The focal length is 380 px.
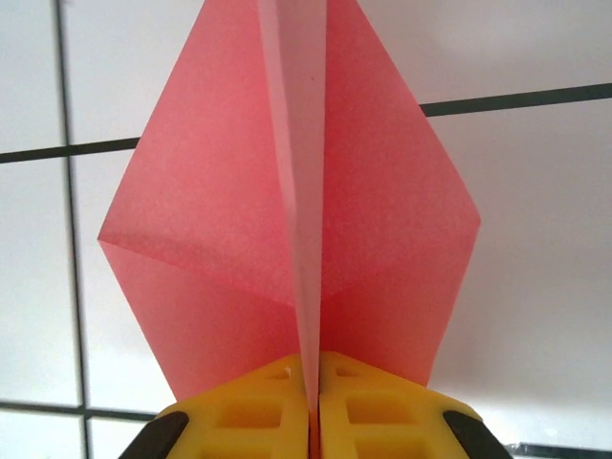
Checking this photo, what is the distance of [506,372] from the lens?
0.11 m

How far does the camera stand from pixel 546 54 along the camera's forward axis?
0.10 m

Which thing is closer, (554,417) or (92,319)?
(554,417)

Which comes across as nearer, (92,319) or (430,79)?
(430,79)

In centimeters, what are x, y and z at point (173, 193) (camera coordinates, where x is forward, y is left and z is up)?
(9.5, 3.3, 1.0)

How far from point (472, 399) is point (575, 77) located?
95 millimetres

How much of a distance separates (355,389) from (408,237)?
0.04m

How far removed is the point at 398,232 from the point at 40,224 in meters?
0.14

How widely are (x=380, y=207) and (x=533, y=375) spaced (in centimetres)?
6.8

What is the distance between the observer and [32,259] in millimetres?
147

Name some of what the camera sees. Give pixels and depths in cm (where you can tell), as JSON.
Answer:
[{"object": "paper plane", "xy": [286, 210]}, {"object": "white tiled table", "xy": [535, 288], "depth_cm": 10.6}]

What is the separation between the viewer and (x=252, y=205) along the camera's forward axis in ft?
0.30

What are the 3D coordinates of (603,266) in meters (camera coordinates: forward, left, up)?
(0.102, -0.082, -0.009)

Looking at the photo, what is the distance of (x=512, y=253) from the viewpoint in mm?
107

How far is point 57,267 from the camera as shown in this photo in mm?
144

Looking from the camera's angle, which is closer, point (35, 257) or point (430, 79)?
point (430, 79)

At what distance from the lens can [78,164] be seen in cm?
14.0

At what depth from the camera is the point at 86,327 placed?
142 mm
